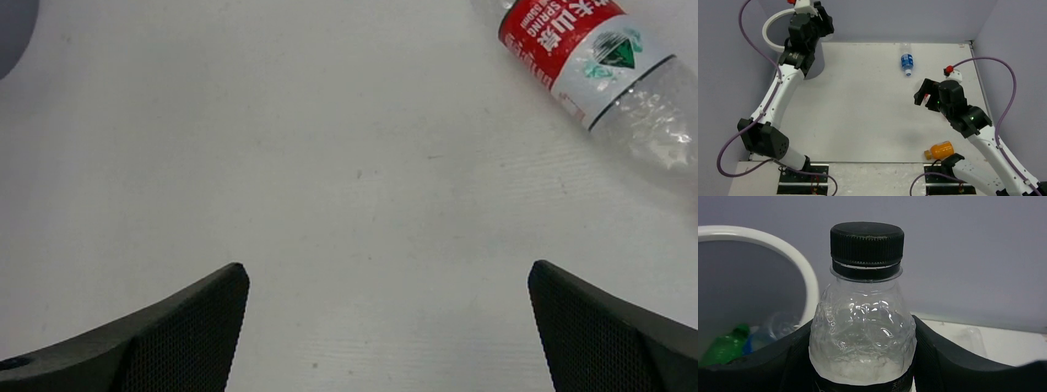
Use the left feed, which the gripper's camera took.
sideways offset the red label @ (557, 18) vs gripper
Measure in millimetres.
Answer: Should be 99 mm to the right.
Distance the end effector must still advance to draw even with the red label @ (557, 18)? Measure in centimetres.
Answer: 18.7 cm forward.
